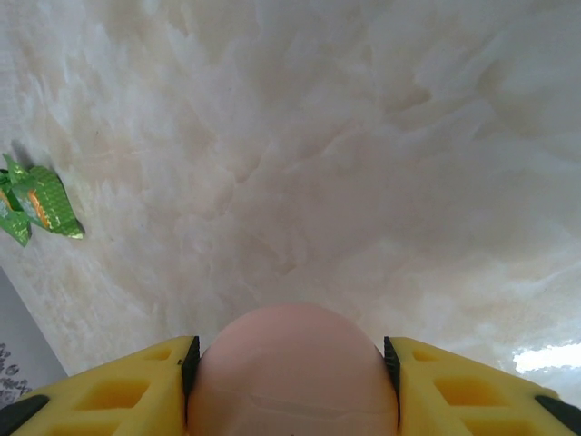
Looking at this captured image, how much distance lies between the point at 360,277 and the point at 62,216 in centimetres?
24.5

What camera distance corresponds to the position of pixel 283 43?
12.3 centimetres

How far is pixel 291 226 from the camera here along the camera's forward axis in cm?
15.0

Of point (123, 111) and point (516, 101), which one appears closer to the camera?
point (516, 101)

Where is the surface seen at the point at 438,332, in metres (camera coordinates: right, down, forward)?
(0.053, 0.040, 0.127)

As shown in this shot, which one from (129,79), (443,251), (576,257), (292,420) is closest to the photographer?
(292,420)

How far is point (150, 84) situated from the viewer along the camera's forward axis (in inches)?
6.74

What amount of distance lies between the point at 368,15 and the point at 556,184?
7.0cm

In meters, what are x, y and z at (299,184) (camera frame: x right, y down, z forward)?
(0.003, -0.014, 0.140)

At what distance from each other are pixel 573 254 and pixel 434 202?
3.8cm

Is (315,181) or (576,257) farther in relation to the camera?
(315,181)

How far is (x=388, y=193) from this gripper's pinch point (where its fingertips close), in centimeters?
6.1

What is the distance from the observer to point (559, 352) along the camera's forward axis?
0.345ft

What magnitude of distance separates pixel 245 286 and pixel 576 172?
0.141 m

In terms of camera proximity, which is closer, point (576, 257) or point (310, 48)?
point (576, 257)

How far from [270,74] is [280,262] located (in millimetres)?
79

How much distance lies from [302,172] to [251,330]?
7.0cm

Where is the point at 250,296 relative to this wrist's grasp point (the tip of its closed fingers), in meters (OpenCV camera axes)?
(-0.021, 0.003, 0.090)

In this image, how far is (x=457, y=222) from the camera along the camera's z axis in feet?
0.359

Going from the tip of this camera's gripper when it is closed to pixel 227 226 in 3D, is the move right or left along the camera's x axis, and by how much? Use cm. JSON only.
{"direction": "left", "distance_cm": 3.1}

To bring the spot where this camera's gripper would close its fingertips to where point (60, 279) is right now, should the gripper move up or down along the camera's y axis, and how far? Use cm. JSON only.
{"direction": "down", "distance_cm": 2.2}

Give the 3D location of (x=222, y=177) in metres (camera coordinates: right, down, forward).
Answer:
(-0.031, -0.020, 0.164)

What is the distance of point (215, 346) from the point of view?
8.4 centimetres

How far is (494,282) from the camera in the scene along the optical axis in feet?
0.359

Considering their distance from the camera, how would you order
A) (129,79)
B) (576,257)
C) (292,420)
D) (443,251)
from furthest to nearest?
1. (129,79)
2. (443,251)
3. (576,257)
4. (292,420)

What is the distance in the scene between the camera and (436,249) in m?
0.116

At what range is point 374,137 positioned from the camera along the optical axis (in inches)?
4.56
